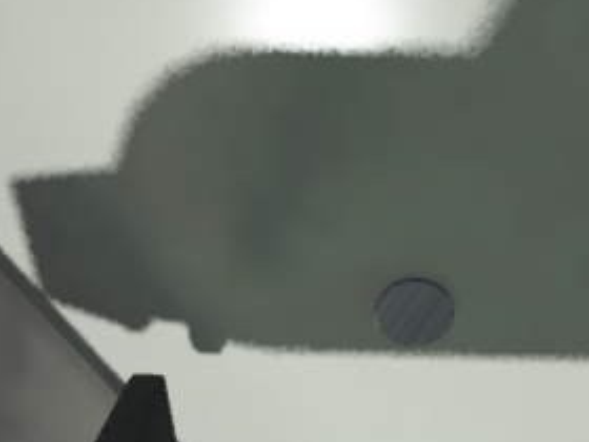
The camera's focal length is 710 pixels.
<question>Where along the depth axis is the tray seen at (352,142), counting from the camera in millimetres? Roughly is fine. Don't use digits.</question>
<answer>One hundred forty-four millimetres</answer>
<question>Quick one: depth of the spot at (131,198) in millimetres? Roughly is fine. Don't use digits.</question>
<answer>One hundred fifty-seven millimetres</answer>
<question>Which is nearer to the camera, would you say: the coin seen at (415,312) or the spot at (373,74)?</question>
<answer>The spot at (373,74)</answer>
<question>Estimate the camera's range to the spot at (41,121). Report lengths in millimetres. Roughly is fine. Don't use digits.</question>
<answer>One hundred fifty-one millimetres</answer>
